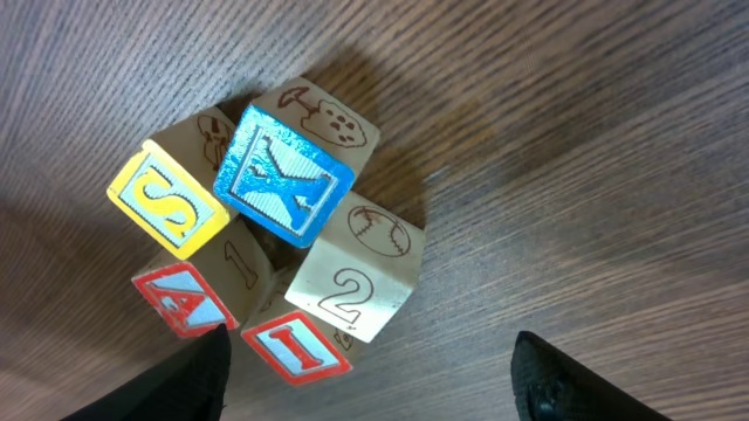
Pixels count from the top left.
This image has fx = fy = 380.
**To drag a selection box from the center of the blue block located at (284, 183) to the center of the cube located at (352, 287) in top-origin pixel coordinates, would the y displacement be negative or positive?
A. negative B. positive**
B

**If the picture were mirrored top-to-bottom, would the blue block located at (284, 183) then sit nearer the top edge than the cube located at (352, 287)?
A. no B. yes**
A

